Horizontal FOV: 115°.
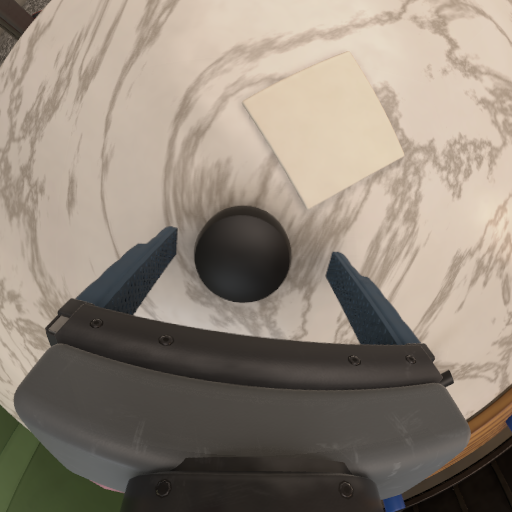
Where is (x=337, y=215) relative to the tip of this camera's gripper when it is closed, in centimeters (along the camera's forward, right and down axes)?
(1.4, 7.6, -3.4)

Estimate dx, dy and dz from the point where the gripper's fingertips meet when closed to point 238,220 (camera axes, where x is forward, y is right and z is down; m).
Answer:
(-0.012, -0.012, -0.025)

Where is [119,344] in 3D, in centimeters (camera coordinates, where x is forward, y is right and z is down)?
(6.2, -3.9, 2.5)

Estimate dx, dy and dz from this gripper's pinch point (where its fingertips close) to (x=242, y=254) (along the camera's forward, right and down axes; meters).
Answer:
(-0.008, -0.009, 0.002)

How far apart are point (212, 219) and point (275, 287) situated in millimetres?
79

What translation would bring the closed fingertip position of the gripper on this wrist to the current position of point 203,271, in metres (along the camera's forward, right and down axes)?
(0.003, -0.043, 0.016)

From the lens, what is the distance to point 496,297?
26.3 centimetres

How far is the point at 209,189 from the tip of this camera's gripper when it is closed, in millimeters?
68

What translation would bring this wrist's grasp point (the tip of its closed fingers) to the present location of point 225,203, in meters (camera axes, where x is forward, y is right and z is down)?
(0.011, -0.025, -0.043)

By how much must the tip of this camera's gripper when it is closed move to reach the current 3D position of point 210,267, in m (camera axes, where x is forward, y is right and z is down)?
(-0.003, -0.036, 0.012)

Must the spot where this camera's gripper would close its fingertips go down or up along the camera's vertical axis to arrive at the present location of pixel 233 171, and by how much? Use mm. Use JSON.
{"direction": "up", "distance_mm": 69}

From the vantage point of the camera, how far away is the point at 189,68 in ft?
0.56

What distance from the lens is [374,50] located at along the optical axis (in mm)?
161

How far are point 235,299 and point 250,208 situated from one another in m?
0.08

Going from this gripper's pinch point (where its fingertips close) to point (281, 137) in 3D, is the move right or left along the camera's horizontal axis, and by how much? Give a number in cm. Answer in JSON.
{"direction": "right", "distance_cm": 2.2}

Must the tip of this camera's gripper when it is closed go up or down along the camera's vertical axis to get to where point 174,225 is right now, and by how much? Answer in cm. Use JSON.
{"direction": "up", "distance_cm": 2.5}

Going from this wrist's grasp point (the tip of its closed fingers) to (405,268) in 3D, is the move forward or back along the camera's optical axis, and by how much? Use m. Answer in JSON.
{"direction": "forward", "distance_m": 0.034}

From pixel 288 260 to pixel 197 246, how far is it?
0.08 metres

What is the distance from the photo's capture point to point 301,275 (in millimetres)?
245

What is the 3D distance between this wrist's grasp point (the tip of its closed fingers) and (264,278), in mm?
23
